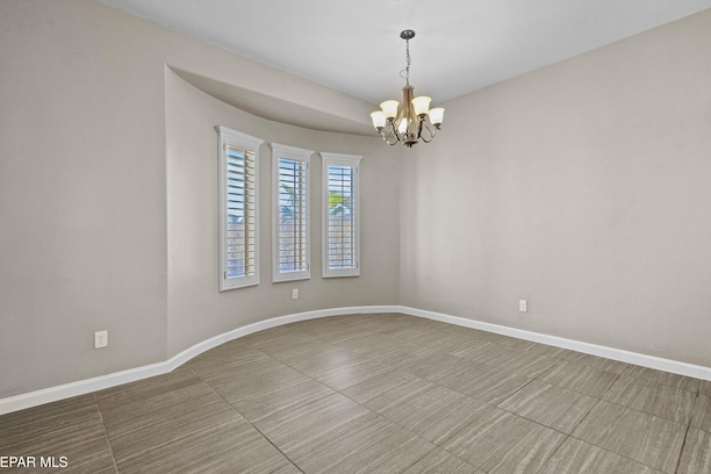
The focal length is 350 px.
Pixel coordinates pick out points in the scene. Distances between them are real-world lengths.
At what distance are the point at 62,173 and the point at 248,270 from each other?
2035 mm

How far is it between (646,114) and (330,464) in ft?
12.5

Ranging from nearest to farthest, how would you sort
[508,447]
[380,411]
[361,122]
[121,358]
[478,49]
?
[508,447], [380,411], [121,358], [478,49], [361,122]

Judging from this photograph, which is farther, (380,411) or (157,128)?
(157,128)

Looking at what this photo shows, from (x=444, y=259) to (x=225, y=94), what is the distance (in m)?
3.34

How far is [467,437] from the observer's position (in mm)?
2056

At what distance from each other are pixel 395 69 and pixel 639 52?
2.27 m

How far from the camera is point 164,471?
5.85 feet

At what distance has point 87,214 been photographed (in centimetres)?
268

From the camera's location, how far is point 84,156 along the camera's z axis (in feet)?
8.75

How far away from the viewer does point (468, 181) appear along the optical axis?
4464 mm

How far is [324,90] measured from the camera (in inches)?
167

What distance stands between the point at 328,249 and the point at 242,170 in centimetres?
163

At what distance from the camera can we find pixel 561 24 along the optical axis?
303 centimetres

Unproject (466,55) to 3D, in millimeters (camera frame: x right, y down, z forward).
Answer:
(1143, -1871, 3541)

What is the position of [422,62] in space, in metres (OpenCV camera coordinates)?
(0.72, -1.87, 3.69)

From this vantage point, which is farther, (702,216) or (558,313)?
(558,313)

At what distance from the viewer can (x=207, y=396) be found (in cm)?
261

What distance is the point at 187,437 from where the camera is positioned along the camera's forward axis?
2.08 m

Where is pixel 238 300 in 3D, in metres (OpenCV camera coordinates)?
(-1.38, 0.75, 4.11)

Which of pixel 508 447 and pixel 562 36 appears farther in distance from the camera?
pixel 562 36

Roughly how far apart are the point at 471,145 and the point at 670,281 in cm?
247

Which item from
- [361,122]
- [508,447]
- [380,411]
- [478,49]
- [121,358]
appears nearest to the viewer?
[508,447]
